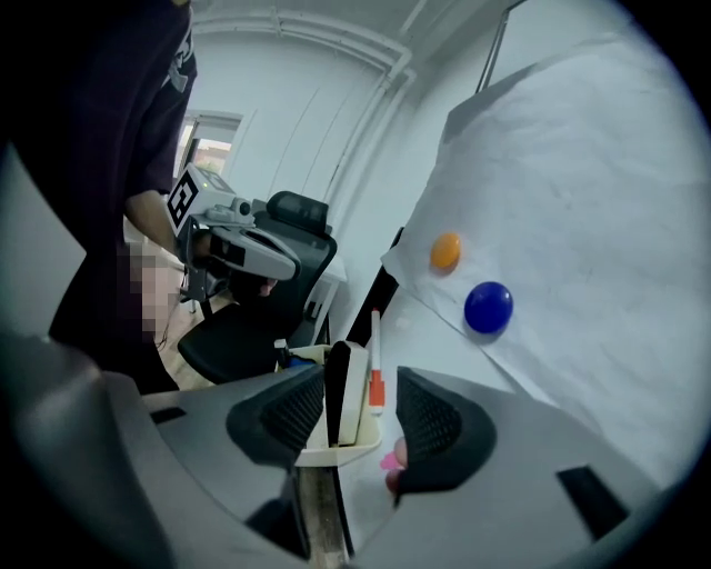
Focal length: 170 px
Can you tell if the red-capped marker is more than 11 cm away from the camera?

Yep.

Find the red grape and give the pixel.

Not in view.

Is there an orange magnet in view?

Yep.

Locate a blue magnet and estimate the distance from the camera (centimeters).

column 489, row 307, 7.6 cm

